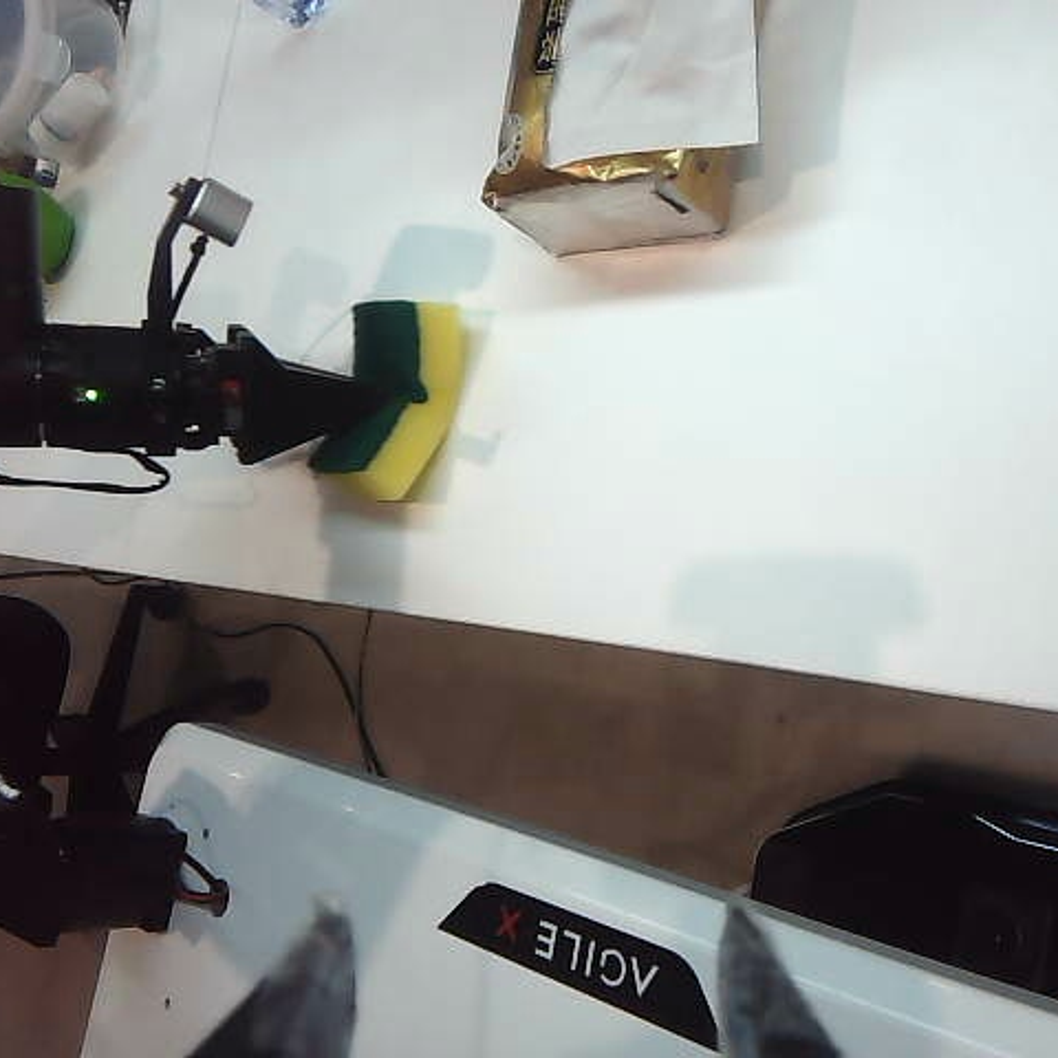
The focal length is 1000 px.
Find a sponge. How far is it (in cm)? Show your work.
Pixel: (406, 340)
Edges: (366, 494), (421, 302)
Size in pixels = sqrt((421 - 366)^2 + (494 - 302)^2) = 200 px
True size: about 10.2 cm
Distance from the camera = focal length * true size / size in pixels = 1000 * 10.2 / 200 = 51.0 cm
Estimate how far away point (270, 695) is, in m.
1.900
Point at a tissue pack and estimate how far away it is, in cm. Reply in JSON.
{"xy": [646, 197], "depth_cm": 40.1}
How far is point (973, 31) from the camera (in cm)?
36.9
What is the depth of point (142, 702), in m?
2.164
